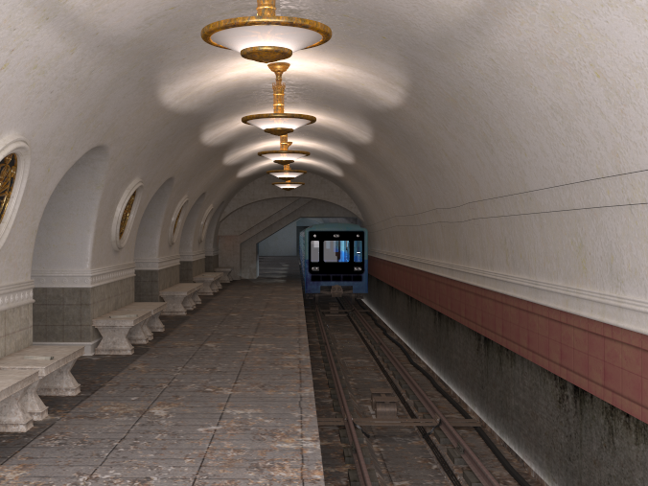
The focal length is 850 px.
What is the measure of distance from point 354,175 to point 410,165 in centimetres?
873

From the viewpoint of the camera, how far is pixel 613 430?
24.9 ft

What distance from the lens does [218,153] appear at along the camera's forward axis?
18.8 m

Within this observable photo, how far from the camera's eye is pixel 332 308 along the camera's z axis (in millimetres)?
30768

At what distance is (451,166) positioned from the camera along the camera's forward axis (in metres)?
12.2

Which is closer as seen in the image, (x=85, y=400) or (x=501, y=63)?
(x=501, y=63)

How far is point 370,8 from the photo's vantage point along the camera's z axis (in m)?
8.09

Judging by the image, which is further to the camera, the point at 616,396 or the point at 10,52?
the point at 616,396

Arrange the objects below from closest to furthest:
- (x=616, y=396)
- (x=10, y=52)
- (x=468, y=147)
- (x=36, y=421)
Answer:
(x=10, y=52), (x=616, y=396), (x=36, y=421), (x=468, y=147)

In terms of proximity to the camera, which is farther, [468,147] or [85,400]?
[468,147]

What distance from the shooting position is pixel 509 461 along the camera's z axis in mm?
10500

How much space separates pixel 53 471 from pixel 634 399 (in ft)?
14.7

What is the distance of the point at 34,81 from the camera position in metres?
7.14

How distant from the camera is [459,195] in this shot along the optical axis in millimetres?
12685

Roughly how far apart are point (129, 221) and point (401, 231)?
8575 mm

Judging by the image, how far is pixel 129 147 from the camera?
11.8 meters

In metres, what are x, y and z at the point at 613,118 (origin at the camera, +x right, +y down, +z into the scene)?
(2.08, -0.90, 6.28)

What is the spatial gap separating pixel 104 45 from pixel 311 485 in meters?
4.42

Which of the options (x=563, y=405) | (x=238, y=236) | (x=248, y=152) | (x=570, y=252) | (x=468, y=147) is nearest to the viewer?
(x=570, y=252)

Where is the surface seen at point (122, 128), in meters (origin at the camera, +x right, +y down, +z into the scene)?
(-2.58, -1.46, 10.72)

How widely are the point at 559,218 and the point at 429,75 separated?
2.21 m

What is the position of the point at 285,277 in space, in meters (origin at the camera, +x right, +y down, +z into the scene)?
(-1.57, 1.38, 34.03)

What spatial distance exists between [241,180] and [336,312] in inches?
251
